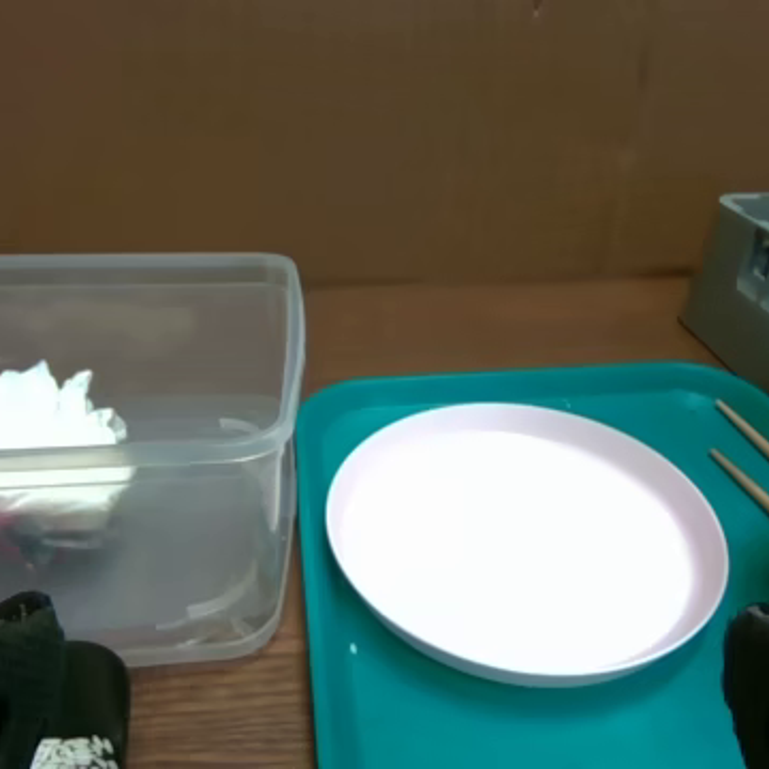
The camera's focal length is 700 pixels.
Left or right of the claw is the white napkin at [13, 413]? left
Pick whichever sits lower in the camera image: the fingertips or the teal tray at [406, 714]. the teal tray at [406, 714]
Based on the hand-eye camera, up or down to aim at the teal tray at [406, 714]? down
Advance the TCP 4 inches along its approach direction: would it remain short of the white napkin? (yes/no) yes
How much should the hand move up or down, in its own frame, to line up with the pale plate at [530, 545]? down by 5.7 inches
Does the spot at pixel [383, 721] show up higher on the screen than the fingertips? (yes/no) no
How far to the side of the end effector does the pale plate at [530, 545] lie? right by 2.5 inches
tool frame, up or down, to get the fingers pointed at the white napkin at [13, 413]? down
